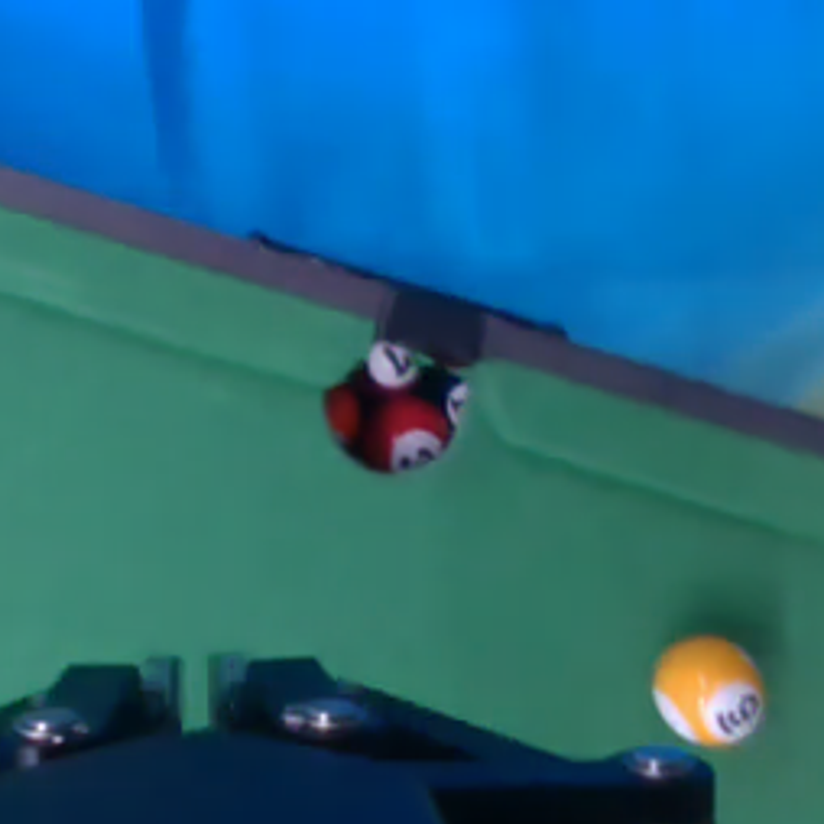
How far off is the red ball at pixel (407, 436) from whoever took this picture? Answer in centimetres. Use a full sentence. Relative to the camera, the red ball at pixel (407, 436) sits at a depth of 39.0 centimetres.
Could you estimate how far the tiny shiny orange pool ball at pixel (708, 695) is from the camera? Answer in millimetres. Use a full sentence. Relative to the camera, the tiny shiny orange pool ball at pixel (708, 695) sits at a depth of 350 millimetres.
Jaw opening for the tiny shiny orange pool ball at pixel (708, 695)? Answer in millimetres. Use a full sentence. To fit around the tiny shiny orange pool ball at pixel (708, 695), the fingers should spread 26 millimetres.
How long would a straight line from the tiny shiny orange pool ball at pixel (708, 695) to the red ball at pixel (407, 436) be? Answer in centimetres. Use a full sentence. The tiny shiny orange pool ball at pixel (708, 695) and the red ball at pixel (407, 436) are 9.6 centimetres apart.
